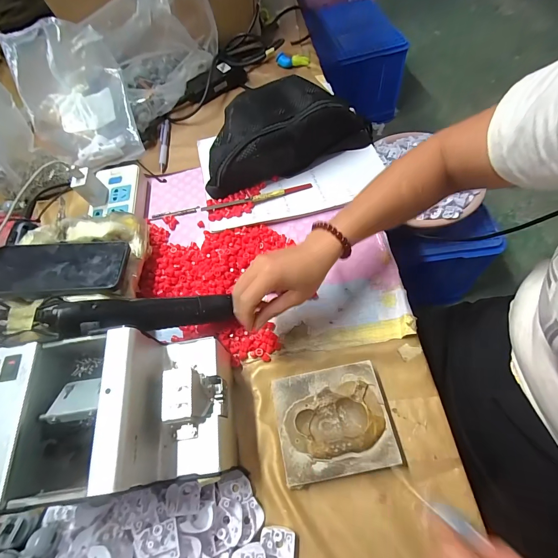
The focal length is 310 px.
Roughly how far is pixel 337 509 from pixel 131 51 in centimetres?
87.9

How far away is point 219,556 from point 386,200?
389 millimetres

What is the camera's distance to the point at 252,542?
297mm

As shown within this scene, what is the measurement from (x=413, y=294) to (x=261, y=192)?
809 millimetres

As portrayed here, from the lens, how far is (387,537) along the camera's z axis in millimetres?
305

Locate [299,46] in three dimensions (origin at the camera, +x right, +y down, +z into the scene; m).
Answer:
(0.048, -0.547, 0.734)

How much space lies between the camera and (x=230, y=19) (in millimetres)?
720

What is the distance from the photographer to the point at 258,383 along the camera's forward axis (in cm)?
37.6

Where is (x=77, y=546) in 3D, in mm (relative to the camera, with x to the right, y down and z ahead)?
(-193, 257, 300)

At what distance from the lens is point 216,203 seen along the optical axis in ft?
1.693

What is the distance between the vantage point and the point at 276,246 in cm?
45.7

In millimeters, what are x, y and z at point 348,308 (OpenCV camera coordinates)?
(92, 39, 410)

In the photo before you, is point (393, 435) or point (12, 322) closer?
point (12, 322)

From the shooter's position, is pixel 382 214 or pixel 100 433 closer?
pixel 100 433

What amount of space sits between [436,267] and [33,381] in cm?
104.3

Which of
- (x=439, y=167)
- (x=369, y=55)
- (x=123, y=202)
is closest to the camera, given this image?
(x=439, y=167)

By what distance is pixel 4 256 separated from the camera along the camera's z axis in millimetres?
413

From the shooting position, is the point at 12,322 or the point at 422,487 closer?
the point at 12,322

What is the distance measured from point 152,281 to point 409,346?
357mm

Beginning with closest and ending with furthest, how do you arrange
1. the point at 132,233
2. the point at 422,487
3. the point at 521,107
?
the point at 521,107 < the point at 422,487 < the point at 132,233

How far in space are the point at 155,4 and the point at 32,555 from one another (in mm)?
810

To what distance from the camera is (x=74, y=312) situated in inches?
12.27

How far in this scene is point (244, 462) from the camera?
13.25 inches
